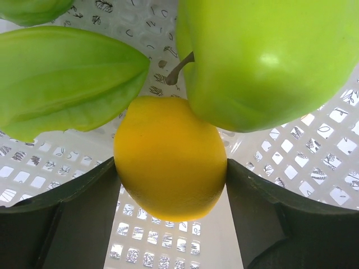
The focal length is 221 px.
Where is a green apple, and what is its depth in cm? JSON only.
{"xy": [269, 56], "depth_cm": 7.1}
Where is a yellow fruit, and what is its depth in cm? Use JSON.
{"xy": [168, 157], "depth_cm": 11.7}
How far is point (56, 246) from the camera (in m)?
0.068
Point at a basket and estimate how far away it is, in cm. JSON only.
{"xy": [314, 145], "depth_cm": 12.2}
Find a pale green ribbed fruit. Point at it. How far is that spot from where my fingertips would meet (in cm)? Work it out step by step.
Where the fingertips would meet: pixel (173, 163), depth ≈ 14.9 cm
Pale green ribbed fruit: pixel (61, 78), depth ≈ 10.4 cm
Forward = object depth − fingertip depth = 10.4 − 14.9 = -4.5 cm
Right of the fingertips ≈ -5.3 cm
Down from the fingertips ≈ -4.6 cm
Total distance = √(forward² + right² + down²) = √((-4.5)² + (-5.3)² + (-4.6)²) = 8.3 cm
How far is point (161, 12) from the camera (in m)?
0.132
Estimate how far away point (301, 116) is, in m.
0.088
